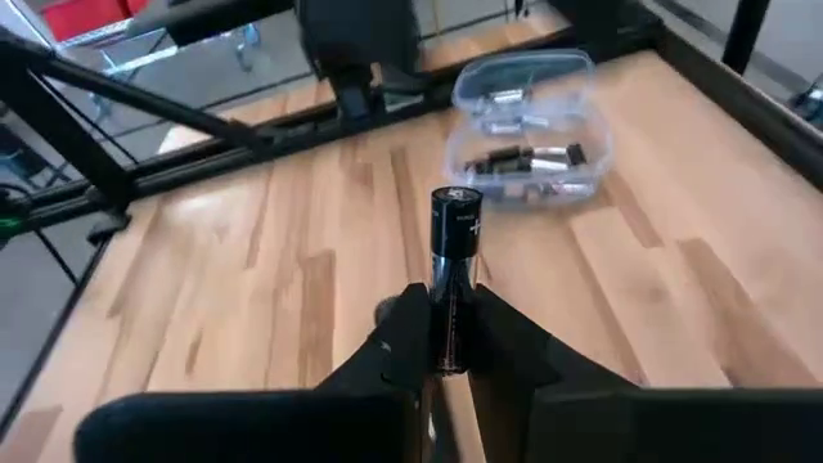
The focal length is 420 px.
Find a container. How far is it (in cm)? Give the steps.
Position in the image: (527, 122)
Edge pixels: (455, 127), (606, 127)
Size in the image = 606 - 455 = 151 px
Real size ≈ 16.3 cm
Distance from the camera = focal length * real size / size in the image = 420 * 16.3 / 151 = 45.3 cm
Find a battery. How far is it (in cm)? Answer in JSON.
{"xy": [453, 263], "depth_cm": 9.6}
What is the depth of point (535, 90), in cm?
49.5
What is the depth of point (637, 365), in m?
0.27
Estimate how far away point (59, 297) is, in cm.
48.9
